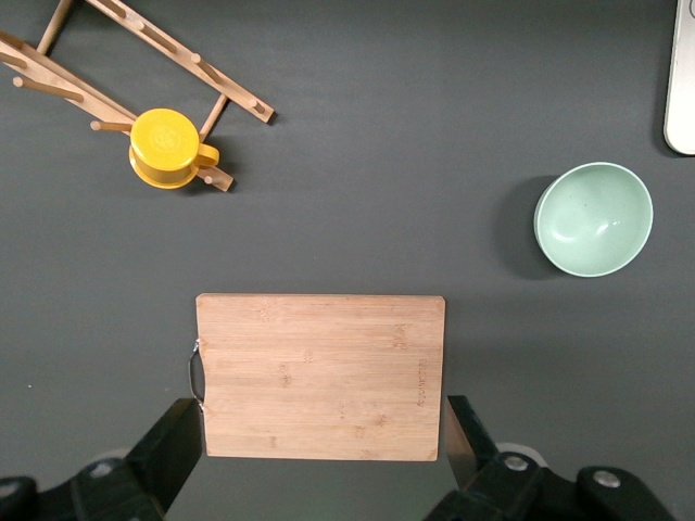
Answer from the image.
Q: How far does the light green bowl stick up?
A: Around 5.0 cm
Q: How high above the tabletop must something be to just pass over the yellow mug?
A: Around 11.6 cm
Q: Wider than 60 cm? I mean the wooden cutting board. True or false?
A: False
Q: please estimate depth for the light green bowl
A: Around 53.3 cm
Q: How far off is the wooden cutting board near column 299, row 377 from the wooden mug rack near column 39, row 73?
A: Around 46.5 cm
